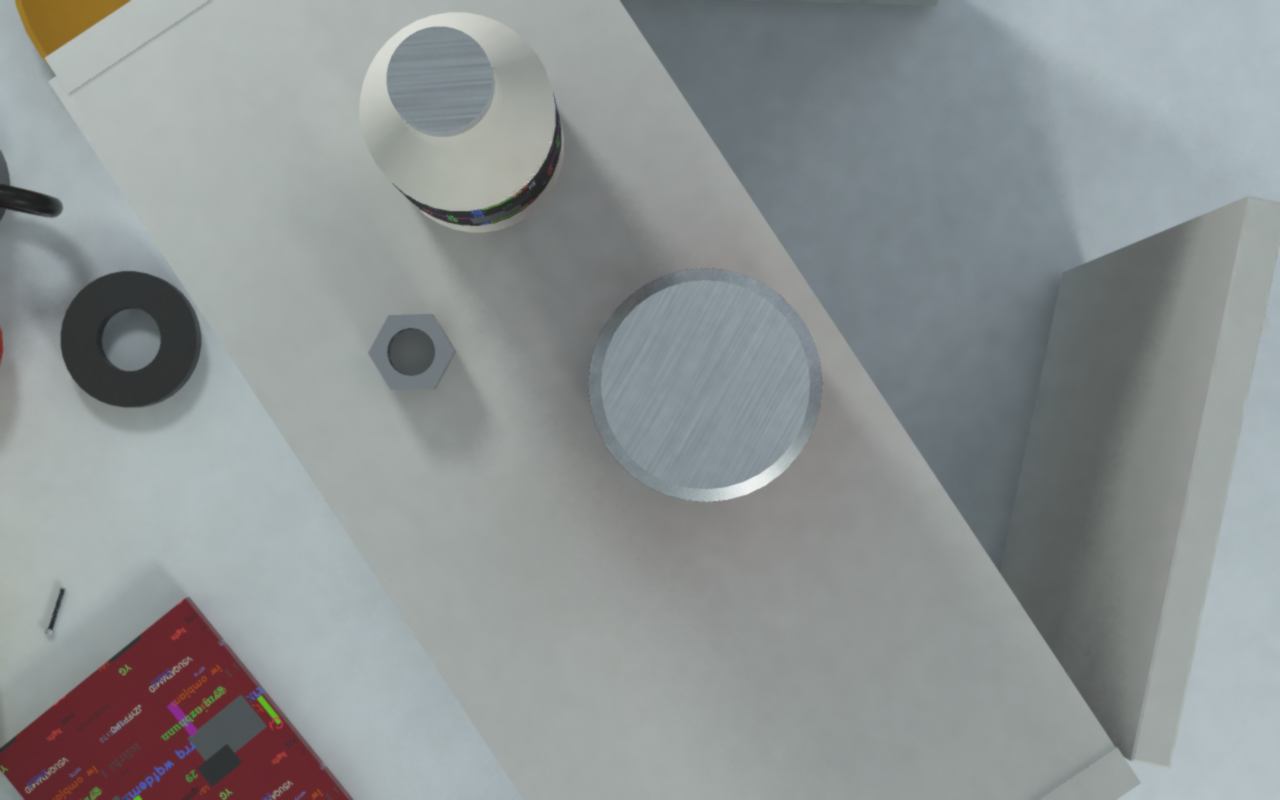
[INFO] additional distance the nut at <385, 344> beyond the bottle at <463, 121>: 0.7 feet
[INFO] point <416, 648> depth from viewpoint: 6.0 feet
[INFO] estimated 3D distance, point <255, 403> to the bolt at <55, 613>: 0.5 feet
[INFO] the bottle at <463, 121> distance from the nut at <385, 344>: 0.7 feet
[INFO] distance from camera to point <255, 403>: 6.0 feet
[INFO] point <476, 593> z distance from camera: 4.1 feet
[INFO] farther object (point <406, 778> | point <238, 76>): point <406, 778>
